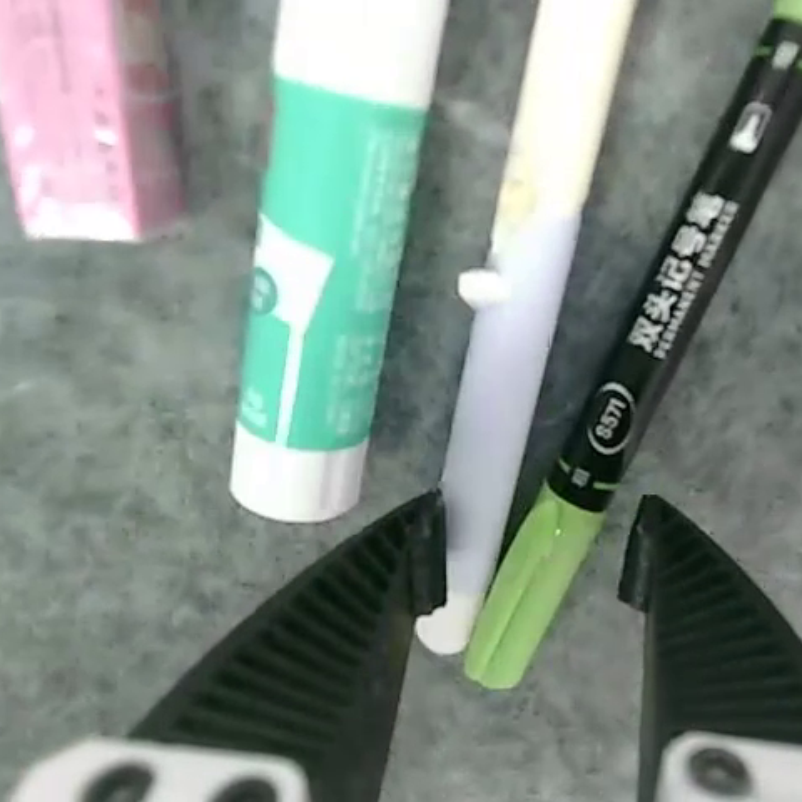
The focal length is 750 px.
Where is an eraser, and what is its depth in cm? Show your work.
Pixel: (77, 109)
Opposite edges: (1, 130), (176, 100)
Size in pixels = √((176 − 1)² + (130 − 100)²) = 178 px
True size ≈ 2.3 cm
Depth = focal length × true size ÷ size in pixels = 750 × 2.3 ÷ 178 = 9.7 cm
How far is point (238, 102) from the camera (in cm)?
11.0
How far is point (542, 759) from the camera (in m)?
0.160
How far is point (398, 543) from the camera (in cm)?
11.5
